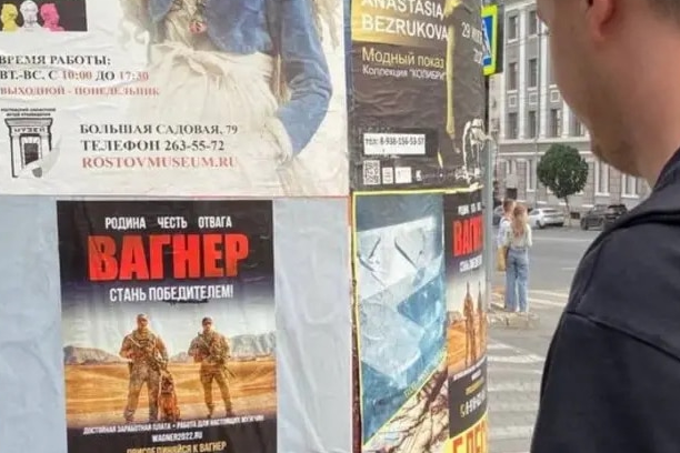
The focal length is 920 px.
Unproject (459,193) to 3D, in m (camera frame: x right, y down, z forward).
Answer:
(0.41, -0.11, 3.13)

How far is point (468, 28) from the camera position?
314cm

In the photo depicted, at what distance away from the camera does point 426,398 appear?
3.03 metres

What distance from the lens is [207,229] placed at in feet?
8.45

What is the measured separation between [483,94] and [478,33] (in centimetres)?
22

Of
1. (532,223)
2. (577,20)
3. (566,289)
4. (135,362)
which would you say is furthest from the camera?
(532,223)

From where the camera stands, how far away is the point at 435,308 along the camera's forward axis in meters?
3.06

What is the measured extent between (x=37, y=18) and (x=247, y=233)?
31.2 inches

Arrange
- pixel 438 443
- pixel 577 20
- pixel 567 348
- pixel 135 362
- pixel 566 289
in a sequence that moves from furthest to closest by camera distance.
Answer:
pixel 566 289, pixel 438 443, pixel 135 362, pixel 577 20, pixel 567 348

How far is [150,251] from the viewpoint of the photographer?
99.4 inches

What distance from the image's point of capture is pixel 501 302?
15523 millimetres

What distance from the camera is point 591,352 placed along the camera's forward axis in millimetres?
884

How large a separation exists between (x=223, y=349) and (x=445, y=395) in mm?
867

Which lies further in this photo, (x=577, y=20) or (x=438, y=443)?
(x=438, y=443)

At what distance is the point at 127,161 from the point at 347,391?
928mm

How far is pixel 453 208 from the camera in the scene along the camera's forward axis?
10.2 ft

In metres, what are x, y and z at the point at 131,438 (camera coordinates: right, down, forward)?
(-0.57, 0.58, 2.56)

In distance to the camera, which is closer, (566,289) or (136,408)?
(136,408)

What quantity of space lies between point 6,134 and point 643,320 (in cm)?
199

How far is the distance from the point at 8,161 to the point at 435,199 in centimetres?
130

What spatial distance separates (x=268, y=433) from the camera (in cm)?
268

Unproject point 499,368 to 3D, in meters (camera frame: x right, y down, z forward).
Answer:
(1.75, 1.55, 10.04)

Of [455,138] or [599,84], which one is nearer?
[599,84]
